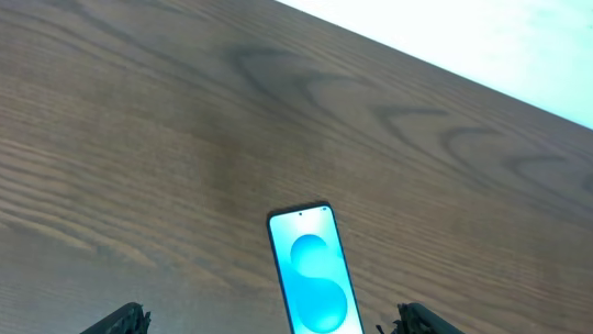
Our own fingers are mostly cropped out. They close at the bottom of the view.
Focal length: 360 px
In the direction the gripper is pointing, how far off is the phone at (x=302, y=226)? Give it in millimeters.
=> 256mm
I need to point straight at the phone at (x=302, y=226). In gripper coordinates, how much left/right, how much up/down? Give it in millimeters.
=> Right by 35mm, then down by 122mm
